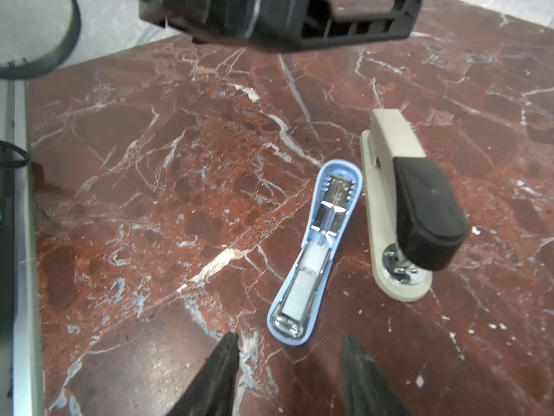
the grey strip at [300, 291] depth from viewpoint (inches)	5.6
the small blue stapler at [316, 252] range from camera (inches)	6.1
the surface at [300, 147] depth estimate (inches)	9.3
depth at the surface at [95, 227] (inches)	7.8
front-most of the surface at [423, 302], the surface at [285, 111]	surface at [423, 302]
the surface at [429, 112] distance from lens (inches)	10.0
